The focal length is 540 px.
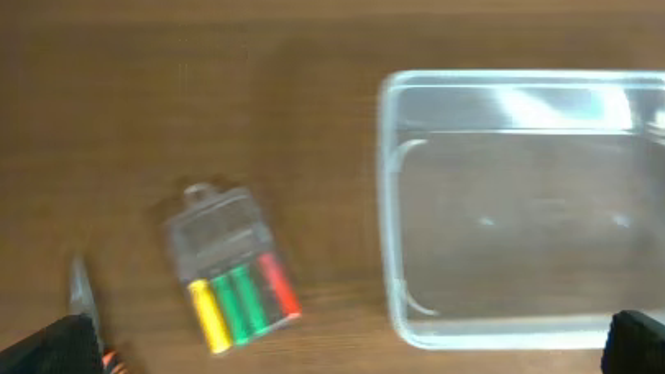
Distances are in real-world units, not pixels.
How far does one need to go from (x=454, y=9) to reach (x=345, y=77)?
12.9 cm

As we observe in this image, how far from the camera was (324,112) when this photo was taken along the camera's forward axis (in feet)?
1.52

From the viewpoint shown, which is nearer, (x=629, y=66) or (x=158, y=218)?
(x=158, y=218)

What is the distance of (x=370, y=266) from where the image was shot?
435mm

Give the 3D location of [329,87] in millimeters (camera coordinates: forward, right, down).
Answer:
(470, -3, -89)

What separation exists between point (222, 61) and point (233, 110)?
0.159ft

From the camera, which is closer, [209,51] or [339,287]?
[339,287]

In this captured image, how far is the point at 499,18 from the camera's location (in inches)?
19.47

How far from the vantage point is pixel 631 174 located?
1.515 feet

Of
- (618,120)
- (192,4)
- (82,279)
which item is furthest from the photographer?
(192,4)

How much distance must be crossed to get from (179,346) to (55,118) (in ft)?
0.71

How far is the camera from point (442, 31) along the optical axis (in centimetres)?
48.9

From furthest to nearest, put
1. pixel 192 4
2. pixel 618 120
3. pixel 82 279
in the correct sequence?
pixel 192 4 → pixel 618 120 → pixel 82 279

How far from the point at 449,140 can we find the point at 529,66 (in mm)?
111

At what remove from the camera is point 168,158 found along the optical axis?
1.476 ft

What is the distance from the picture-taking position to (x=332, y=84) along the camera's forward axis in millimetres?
471

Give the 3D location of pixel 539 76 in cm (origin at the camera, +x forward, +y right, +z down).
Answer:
(37.0, 14.8, -7.9)

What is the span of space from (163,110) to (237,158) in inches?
3.03

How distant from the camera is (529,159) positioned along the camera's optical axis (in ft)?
1.51

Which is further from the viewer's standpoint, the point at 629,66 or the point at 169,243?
the point at 629,66

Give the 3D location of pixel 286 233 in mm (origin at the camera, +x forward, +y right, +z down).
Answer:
(439, -37, 37)

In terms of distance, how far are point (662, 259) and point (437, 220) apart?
19.7 centimetres

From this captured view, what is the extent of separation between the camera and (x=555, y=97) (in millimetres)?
400
